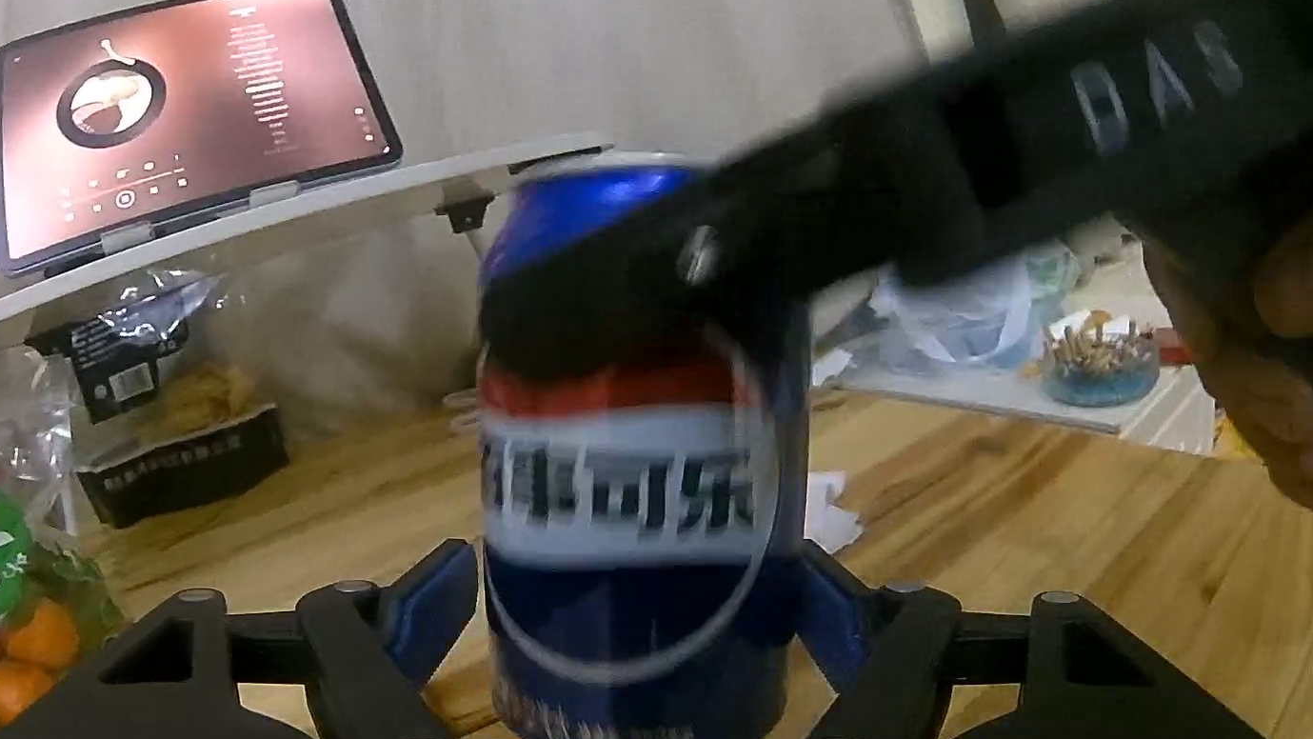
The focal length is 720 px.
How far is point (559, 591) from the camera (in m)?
0.109
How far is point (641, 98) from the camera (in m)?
0.797
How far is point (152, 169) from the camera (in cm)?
31.1
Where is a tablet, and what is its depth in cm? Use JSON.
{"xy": [144, 121], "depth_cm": 31.5}
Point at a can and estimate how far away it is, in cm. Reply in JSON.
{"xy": [641, 491], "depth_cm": 10.6}
